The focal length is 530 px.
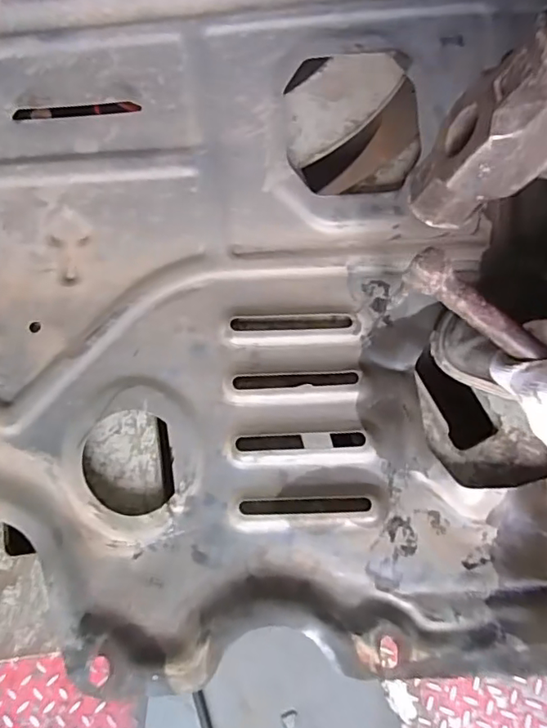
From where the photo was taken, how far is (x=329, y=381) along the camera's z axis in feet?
1.648

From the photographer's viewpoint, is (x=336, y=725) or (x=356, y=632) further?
(x=336, y=725)

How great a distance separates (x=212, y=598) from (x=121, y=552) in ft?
0.290

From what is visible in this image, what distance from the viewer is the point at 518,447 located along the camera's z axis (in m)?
0.524

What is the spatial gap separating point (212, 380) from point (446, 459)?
0.747 feet

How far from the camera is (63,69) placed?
0.520m

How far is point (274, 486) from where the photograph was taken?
489mm

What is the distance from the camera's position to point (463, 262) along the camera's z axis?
0.539 metres

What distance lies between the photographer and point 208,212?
51.5 centimetres

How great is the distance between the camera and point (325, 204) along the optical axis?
51.9 centimetres

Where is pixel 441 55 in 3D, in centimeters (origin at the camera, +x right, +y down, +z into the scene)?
(17.0, -32.0, 54.6)

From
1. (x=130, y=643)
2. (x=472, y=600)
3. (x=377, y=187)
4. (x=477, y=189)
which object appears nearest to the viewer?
(x=477, y=189)

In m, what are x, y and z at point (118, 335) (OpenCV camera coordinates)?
(-0.152, -0.029, 0.493)

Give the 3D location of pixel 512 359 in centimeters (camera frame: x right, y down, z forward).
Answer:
(17.9, -0.5, 42.5)

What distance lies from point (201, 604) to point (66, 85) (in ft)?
1.720

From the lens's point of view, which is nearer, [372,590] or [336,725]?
[372,590]

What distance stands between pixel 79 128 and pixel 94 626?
0.475 metres

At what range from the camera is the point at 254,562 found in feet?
1.590

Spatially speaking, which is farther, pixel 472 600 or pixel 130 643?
pixel 472 600

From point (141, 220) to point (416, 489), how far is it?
36.4 centimetres

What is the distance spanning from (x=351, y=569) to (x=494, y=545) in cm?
12.8

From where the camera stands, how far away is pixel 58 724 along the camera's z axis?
3.050ft

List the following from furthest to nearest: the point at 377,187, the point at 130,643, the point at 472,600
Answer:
the point at 377,187, the point at 472,600, the point at 130,643
